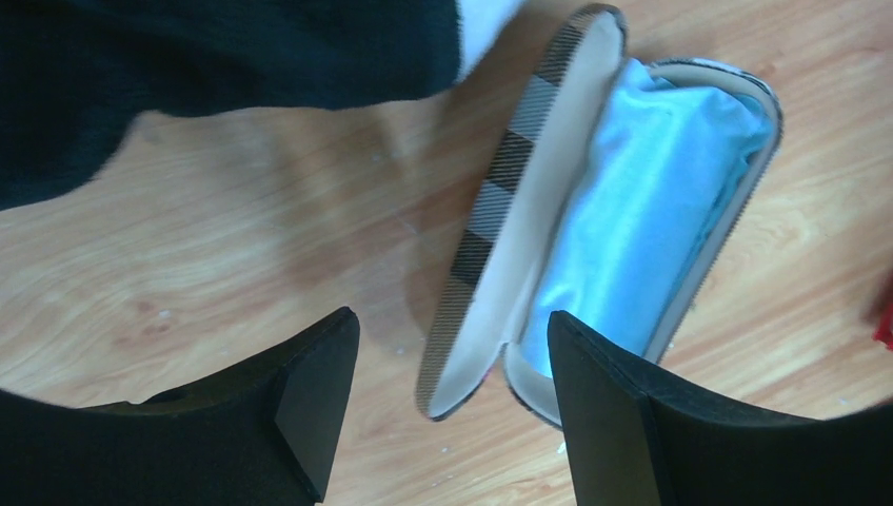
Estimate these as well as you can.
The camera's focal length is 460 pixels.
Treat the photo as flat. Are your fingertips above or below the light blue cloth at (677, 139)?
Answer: below
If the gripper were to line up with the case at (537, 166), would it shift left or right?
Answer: right
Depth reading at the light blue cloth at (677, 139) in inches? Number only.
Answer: 6.2
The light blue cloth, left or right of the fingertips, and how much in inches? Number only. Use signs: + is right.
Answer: +3.0
